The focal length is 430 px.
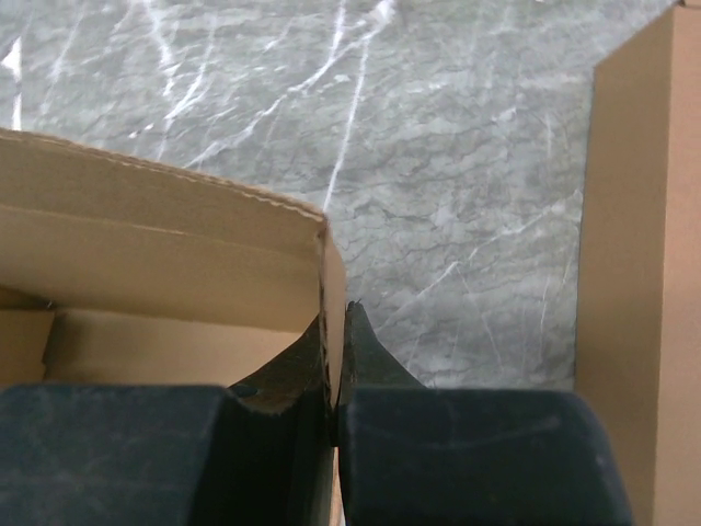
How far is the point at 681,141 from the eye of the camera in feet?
0.662

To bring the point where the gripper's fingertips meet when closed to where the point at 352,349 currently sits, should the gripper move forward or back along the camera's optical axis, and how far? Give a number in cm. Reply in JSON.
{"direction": "back", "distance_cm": 4.8}

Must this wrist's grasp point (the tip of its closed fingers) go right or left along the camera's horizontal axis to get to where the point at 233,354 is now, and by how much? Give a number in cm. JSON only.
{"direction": "left", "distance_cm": 6.3}

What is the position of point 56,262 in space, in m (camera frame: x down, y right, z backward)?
(0.001, -0.131, -0.185)

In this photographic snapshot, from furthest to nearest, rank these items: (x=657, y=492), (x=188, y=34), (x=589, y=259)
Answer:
(x=188, y=34) > (x=589, y=259) > (x=657, y=492)

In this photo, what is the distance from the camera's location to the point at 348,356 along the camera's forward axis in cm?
9.7

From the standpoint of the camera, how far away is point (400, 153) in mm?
263

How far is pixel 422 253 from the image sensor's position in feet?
0.839

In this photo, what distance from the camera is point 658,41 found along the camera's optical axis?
218 millimetres

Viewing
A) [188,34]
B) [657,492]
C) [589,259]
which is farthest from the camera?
[188,34]

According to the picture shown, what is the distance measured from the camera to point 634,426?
0.197 meters

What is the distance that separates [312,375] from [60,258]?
0.152 m

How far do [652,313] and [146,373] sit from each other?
10.19 inches

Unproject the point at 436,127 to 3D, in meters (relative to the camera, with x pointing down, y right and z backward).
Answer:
(-0.082, 0.048, -0.266)

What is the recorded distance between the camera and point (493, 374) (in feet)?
0.812

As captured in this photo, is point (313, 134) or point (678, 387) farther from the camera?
point (313, 134)

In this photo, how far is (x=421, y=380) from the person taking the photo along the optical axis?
24.6cm

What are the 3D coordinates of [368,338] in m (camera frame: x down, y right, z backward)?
(0.020, 0.003, -0.109)

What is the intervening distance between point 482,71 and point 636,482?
0.238 metres

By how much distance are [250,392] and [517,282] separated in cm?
21.4

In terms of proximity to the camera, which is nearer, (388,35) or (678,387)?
(678,387)

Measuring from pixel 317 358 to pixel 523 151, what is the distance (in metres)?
0.222

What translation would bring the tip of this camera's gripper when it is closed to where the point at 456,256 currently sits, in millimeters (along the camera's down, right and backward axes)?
(-21, 63, -107)

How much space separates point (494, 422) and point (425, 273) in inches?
8.81

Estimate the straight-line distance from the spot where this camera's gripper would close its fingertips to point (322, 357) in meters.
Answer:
0.054

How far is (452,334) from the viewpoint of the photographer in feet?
0.820

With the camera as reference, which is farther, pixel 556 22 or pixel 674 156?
pixel 556 22
